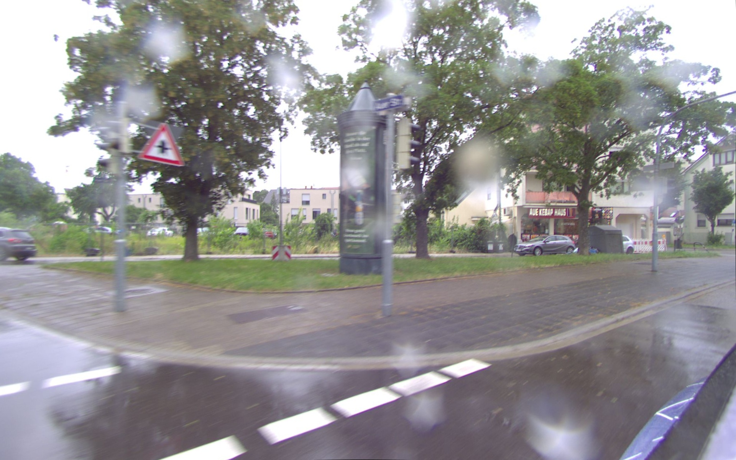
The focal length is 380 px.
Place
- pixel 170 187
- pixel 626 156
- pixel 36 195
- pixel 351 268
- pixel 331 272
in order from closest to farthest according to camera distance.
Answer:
1. pixel 351 268
2. pixel 331 272
3. pixel 170 187
4. pixel 626 156
5. pixel 36 195

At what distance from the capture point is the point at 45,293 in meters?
8.18

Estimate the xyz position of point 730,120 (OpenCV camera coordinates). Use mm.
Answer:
(14253, -3923, 14768)

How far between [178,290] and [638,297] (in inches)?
386

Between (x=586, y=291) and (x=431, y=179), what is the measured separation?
9003mm

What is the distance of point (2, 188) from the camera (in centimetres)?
7004

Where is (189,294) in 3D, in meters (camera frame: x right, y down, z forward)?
(-3.65, 1.40, 7.98)

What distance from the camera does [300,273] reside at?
10224 mm

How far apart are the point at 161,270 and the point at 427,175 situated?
31.4 feet

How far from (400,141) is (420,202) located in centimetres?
849

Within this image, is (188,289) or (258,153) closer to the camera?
(188,289)

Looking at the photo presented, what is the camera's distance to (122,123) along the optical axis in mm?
6367

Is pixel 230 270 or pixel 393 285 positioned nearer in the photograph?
pixel 393 285

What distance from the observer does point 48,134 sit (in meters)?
12.1

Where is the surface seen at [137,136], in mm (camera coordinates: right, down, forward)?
(-4105, -1562, 6906)

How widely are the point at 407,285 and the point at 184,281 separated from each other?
17.6ft

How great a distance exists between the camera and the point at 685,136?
62.9ft

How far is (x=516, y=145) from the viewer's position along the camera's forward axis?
660 inches

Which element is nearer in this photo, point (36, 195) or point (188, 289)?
point (188, 289)

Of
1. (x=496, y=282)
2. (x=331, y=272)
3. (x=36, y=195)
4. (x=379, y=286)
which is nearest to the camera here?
(x=379, y=286)

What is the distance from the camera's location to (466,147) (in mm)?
15186

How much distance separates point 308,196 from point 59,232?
45.1 m

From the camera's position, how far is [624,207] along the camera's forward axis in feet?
111
